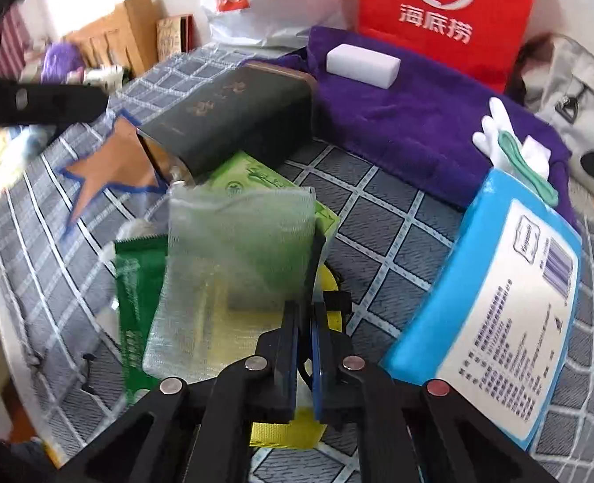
What's the range from the camera to the surface at (212, 180)?
Depth: 14.5 centimetres.
I'd like to know the distance between the surface at (384, 137) and the bed located at (392, 214).
Around 5.7 centimetres, point to point.
What is the depth value of the bed located at (392, 214)?
Roughly 18.7 centimetres.
Tell me the distance from the viewpoint to the surface at (471, 253).
Roughly 10.8 centimetres.
How far do you reckon the surface at (194, 349) is from the surface at (471, 253)?
They're about 13.7 centimetres apart.
Estimate the real-world distance between the surface at (212, 180) and the surface at (437, 382).
About 14.1 centimetres, straight-line.
i need the depth for the surface at (437, 382)
It's 6.4 centimetres away.
Depth of the surface at (194, 349) from the viewer?
11.4 centimetres, roughly.
